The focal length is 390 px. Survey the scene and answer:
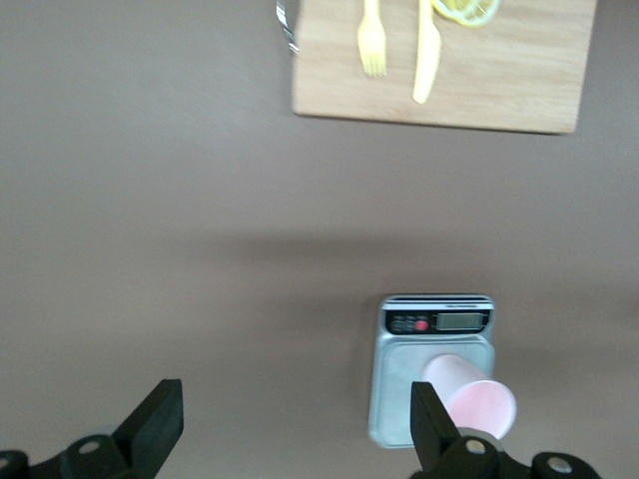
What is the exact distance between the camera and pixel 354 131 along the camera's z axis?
43.0cm

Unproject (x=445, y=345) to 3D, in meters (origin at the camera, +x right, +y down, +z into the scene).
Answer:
(0.149, 0.124, 0.468)

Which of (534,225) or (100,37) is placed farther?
(534,225)

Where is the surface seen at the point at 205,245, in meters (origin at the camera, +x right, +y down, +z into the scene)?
(-0.132, 0.002, 0.436)

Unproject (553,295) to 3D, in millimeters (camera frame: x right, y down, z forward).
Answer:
(306, 69, 508)

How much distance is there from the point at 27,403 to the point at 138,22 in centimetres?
44.1

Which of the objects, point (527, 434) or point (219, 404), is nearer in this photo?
point (219, 404)

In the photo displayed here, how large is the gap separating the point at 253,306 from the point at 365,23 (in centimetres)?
33.3

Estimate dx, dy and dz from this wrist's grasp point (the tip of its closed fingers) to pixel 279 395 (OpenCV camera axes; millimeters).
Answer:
(-45, 129, 322)

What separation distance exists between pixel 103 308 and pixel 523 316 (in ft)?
1.71

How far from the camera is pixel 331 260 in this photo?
0.46 meters

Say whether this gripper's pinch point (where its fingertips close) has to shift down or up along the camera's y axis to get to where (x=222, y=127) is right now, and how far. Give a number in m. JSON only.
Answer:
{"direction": "up", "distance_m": 0.187}

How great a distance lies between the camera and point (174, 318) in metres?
0.45

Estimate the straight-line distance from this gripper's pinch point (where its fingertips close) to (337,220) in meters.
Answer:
0.30

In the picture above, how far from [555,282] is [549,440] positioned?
9.54 inches

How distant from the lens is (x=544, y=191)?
47.5 centimetres

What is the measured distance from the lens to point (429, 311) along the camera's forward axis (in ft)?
1.53

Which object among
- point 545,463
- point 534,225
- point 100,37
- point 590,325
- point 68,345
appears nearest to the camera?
point 545,463

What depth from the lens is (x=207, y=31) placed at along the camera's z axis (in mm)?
390

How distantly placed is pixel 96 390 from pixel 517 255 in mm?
541

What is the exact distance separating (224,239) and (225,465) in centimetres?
30.0

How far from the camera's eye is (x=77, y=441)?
0.344 feet

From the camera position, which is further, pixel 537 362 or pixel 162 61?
pixel 537 362

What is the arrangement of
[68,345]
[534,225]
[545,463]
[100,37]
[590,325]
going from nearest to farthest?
1. [545,463]
2. [100,37]
3. [68,345]
4. [534,225]
5. [590,325]

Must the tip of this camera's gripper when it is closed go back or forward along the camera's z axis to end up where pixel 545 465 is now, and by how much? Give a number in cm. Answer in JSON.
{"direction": "back", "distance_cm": 6.9}

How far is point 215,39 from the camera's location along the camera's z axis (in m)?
0.39

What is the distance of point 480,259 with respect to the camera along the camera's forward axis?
0.48 meters
